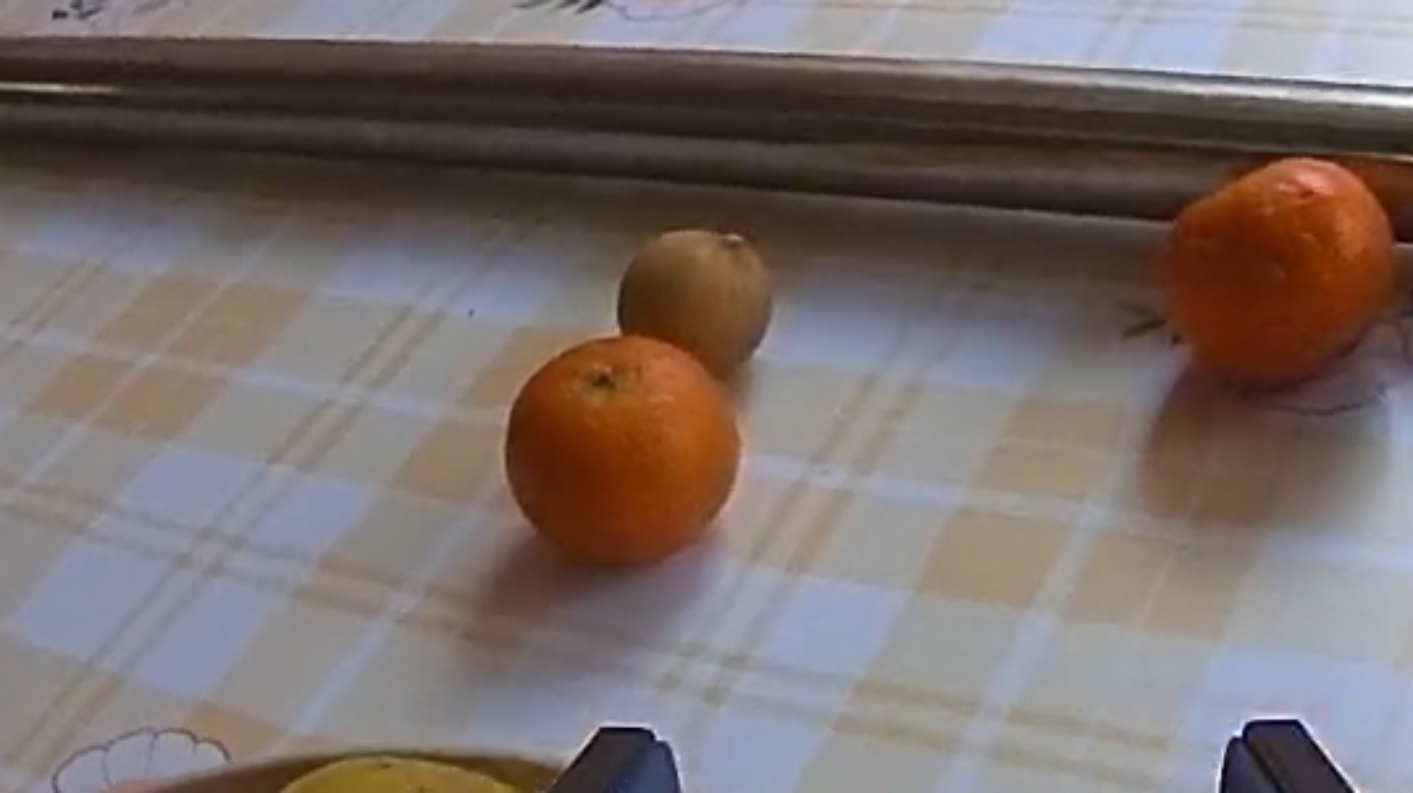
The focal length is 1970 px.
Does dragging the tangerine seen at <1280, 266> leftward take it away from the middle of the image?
no
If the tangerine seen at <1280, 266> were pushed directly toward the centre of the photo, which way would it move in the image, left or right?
left
